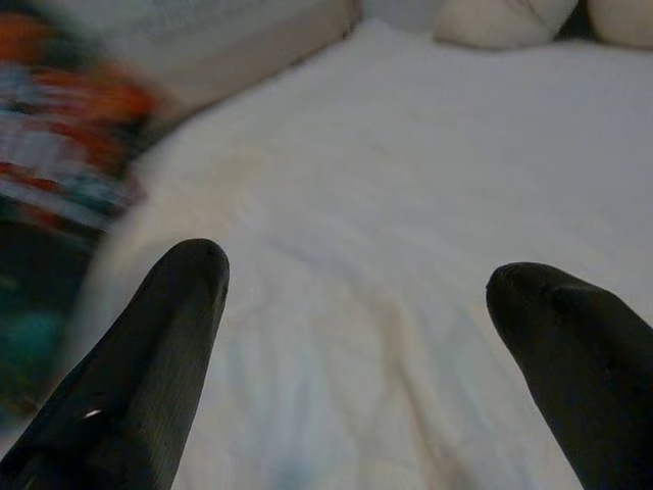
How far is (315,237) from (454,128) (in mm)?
276

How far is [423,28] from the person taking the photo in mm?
936

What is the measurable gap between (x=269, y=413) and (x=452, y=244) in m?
0.198

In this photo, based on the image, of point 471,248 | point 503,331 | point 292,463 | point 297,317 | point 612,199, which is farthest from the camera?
point 612,199

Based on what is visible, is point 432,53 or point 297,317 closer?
point 297,317

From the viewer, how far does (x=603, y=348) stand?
0.216ft

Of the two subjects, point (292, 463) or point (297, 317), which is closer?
point (292, 463)

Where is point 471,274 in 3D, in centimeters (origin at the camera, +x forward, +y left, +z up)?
(31.2, -11.0, -2.4)

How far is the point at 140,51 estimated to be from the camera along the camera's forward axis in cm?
52.9

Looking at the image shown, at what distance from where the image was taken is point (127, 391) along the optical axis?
0.189 ft

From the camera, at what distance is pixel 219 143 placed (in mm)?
513

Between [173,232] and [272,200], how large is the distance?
0.096 m

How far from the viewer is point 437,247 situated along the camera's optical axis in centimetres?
33.7

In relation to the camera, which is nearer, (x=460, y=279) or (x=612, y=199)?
(x=460, y=279)

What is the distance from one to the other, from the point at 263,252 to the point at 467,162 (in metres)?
0.252

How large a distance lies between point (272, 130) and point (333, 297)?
0.312m

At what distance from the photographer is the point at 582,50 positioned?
30.76 inches

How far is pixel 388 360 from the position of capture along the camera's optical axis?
0.826ft

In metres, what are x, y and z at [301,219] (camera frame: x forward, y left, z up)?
(0.375, 0.021, 0.020)

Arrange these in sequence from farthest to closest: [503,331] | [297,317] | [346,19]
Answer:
[346,19]
[297,317]
[503,331]

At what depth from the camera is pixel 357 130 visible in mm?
526

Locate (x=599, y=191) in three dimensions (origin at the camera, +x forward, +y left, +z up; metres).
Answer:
(0.394, -0.262, 0.049)

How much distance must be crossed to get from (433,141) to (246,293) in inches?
12.21
